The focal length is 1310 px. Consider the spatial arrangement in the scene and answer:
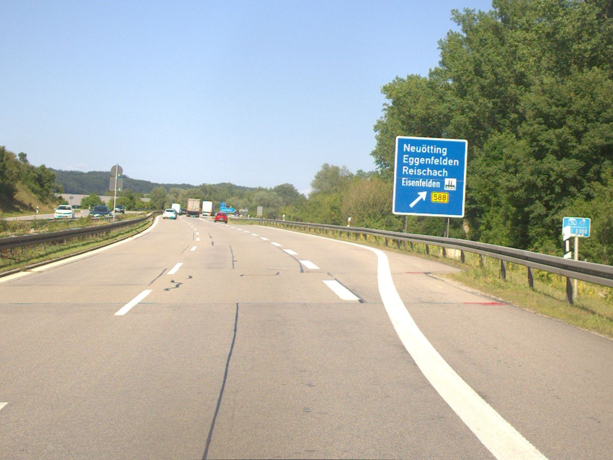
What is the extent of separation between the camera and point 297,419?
32.0ft

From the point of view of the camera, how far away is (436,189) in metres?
63.9

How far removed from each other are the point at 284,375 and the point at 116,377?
155cm

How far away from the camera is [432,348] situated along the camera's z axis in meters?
14.7

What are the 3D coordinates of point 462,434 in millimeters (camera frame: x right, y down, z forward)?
(1068, 1396, 9030)

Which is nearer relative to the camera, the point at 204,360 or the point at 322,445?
the point at 322,445

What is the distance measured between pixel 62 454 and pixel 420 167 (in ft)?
184

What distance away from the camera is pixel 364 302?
857 inches

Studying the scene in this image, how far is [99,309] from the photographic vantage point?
19.9 m

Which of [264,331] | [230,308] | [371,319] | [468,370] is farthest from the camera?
[230,308]

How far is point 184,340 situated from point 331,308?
5.09 metres

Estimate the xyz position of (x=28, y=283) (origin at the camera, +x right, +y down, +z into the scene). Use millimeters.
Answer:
(-5708, 1086, 26934)

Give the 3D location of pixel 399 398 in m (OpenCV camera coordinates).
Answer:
(0.76, 1.36, 10.73)

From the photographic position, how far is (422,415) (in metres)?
9.98

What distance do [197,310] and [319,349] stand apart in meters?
5.68

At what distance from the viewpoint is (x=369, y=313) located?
19369 mm

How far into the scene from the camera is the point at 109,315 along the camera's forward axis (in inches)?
752

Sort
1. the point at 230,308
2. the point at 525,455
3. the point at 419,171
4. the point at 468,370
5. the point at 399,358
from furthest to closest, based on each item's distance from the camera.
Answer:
the point at 419,171
the point at 230,308
the point at 399,358
the point at 468,370
the point at 525,455

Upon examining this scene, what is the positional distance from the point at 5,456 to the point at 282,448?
1761 mm

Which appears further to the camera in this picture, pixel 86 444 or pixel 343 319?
pixel 343 319

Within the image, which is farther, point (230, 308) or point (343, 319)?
point (230, 308)

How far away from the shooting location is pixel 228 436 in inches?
354

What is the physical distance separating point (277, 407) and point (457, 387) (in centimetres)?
197
